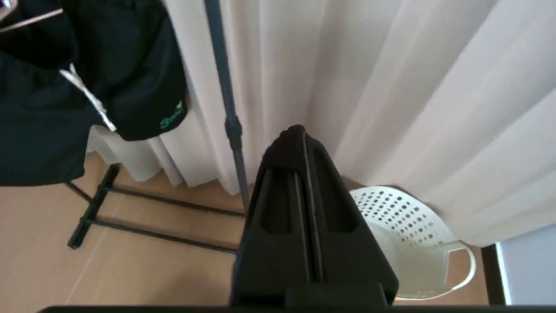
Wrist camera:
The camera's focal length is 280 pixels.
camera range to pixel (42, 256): 1.21 m
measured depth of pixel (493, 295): 1.18 m
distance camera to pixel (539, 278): 1.00 m
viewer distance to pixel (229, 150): 1.05 m
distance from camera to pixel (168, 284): 1.18 m
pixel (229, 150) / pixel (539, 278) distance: 1.20 m
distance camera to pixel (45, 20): 0.49 m
